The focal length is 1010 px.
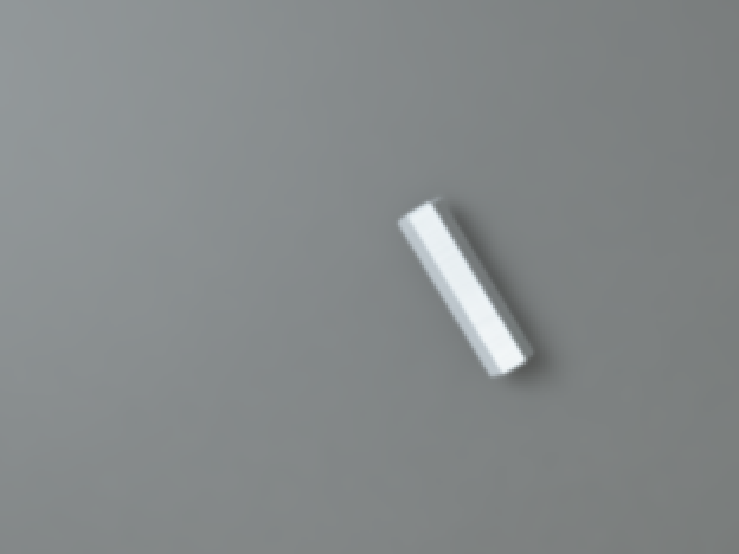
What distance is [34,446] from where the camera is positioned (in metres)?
0.198

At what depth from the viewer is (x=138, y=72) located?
0.194 meters

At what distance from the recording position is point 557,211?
0.622 ft

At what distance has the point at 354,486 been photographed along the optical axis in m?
0.194

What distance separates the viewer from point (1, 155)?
0.644 feet

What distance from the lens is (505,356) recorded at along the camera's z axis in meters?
0.183
